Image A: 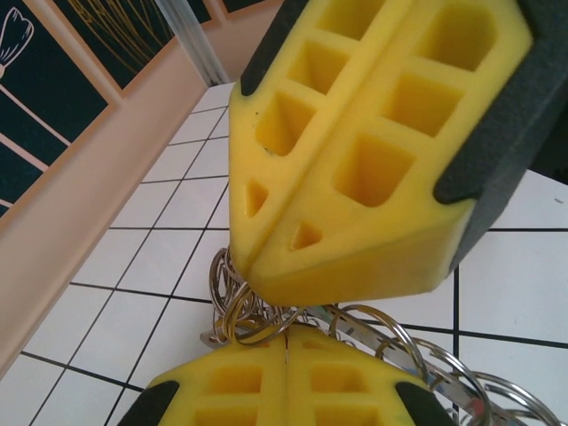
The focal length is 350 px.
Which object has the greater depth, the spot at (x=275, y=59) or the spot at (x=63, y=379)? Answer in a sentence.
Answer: In terms of distance to the camera, between the spot at (x=275, y=59) and the spot at (x=63, y=379) the larger belongs to the spot at (x=63, y=379).
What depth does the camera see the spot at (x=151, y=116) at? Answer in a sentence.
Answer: The spot at (x=151, y=116) appears at a camera distance of 0.691 m.
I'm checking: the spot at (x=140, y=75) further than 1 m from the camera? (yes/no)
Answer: no
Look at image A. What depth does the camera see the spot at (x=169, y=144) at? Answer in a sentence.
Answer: The spot at (x=169, y=144) appears at a camera distance of 0.672 m.
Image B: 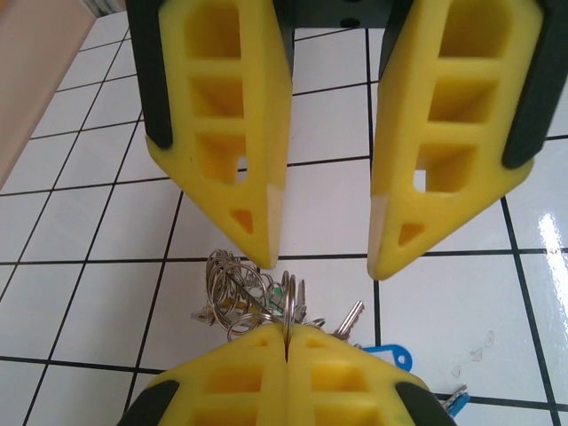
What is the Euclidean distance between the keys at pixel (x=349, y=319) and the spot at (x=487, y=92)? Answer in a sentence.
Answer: A string stretched from the keys at pixel (x=349, y=319) to the spot at (x=487, y=92) would measure 0.226 m.
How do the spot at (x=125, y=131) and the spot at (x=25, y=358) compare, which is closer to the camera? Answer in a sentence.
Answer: In the comparison between the spot at (x=125, y=131) and the spot at (x=25, y=358), the closer to the camera is the spot at (x=25, y=358).
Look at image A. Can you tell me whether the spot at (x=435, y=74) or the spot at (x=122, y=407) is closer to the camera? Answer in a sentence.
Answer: Comparing how far the spot at (x=435, y=74) and the spot at (x=122, y=407) are from the camera, the nearer is the spot at (x=435, y=74).
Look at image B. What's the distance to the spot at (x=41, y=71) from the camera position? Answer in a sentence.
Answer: The spot at (x=41, y=71) has a depth from the camera of 0.587 m.
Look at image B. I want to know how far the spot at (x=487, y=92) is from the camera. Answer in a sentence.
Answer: In camera coordinates, the spot at (x=487, y=92) has a depth of 0.064 m.
